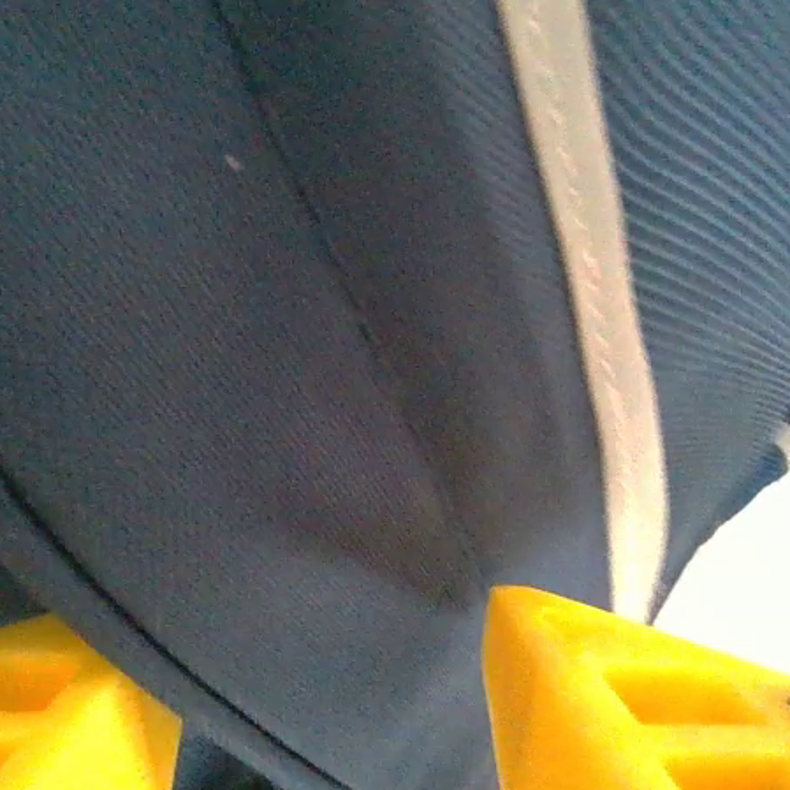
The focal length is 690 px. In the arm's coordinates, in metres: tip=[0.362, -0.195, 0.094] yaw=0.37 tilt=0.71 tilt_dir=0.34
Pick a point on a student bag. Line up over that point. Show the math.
Student bag: at (212, 303)
Going straight down, the gripper lands at: (335, 618)
Offset right in the picture ≈ -0.010 m
Offset up in the picture ≈ 0.048 m
Picture right, in the arm's axes = (cos(yaw), sin(yaw)) = (cos(0.37), sin(0.37)) = (0.932, 0.362)
Picture up, in the arm's axes = (-sin(yaw), cos(yaw)) = (-0.362, 0.932)
Move = offset right × picture right + offset up × picture up = -0.010 × (0.932, 0.362) + 0.048 × (-0.362, 0.932) = (-0.027, 0.041) m
Target = tip + move = (0.362, -0.195) + (-0.027, 0.041) = (0.335, -0.154) m
Distance to move = √((-0.027)² + 0.041²) = 0.049 m
Lined up already (within 0.02 m)? 0.049 ≥ 0.02, so no
